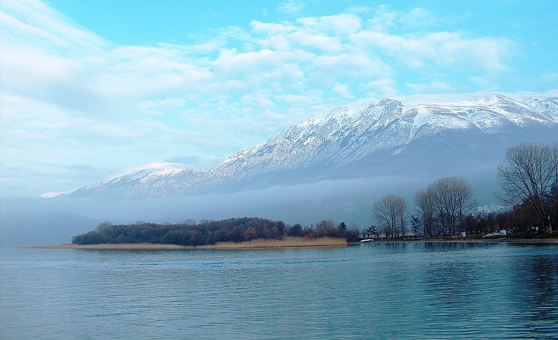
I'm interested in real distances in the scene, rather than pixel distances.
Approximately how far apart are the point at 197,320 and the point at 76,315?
25.3 feet

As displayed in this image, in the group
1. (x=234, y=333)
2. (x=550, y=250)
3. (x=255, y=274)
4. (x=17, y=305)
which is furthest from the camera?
(x=550, y=250)

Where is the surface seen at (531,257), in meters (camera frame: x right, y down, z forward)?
(24.67, 8.57, 46.88)

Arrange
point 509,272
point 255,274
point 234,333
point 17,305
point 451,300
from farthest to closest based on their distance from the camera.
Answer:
1. point 255,274
2. point 509,272
3. point 17,305
4. point 451,300
5. point 234,333

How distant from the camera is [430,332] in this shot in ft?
58.1

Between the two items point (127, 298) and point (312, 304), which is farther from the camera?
point (127, 298)

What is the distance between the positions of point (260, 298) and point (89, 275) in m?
28.5

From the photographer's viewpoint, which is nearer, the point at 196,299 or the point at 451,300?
the point at 451,300

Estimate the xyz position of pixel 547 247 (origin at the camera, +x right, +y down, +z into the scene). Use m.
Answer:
(33.84, 9.84, 60.44)

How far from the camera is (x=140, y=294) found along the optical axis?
32.8 metres

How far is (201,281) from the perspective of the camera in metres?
40.8

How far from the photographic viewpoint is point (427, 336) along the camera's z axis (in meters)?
17.0

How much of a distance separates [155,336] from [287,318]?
5.90 metres

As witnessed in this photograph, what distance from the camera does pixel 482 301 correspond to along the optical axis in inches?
933

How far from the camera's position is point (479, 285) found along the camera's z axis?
2919 centimetres

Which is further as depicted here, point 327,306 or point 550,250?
point 550,250

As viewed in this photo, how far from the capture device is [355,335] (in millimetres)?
17812

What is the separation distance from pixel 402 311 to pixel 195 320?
9.63m

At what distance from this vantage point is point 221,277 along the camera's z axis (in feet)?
142

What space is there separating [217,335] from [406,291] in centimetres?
1407

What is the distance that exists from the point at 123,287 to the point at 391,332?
2571 centimetres

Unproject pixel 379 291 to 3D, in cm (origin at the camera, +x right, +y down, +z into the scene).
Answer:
(613, 742, 2922)

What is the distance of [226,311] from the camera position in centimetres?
2464
